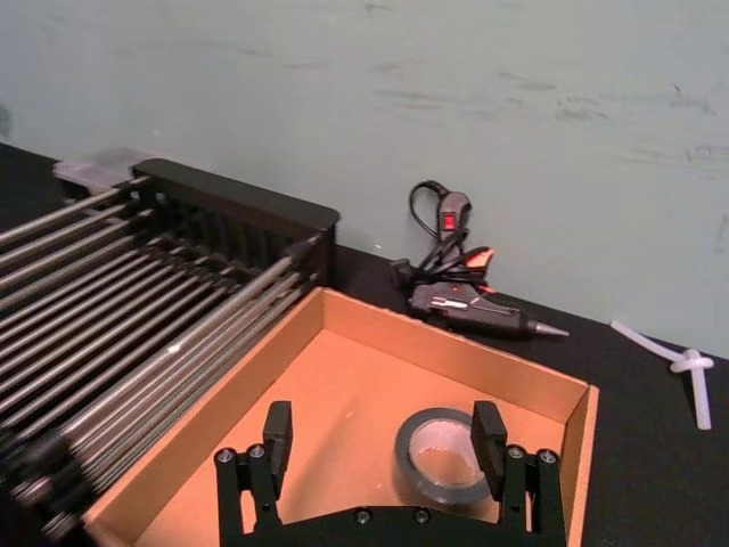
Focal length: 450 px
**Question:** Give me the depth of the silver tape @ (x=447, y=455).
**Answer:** 27.1 cm.

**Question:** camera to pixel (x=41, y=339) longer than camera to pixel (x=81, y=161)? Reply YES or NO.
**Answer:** NO.

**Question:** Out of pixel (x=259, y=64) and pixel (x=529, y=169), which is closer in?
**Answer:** Pixel (x=529, y=169).

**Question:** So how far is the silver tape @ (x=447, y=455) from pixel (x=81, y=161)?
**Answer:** 50.2 cm.

